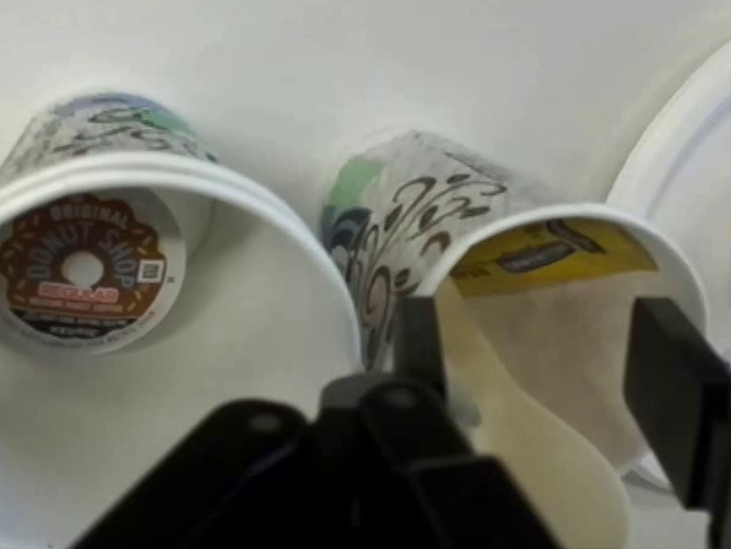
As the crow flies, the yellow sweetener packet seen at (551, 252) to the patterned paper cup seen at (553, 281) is 0.9cm.
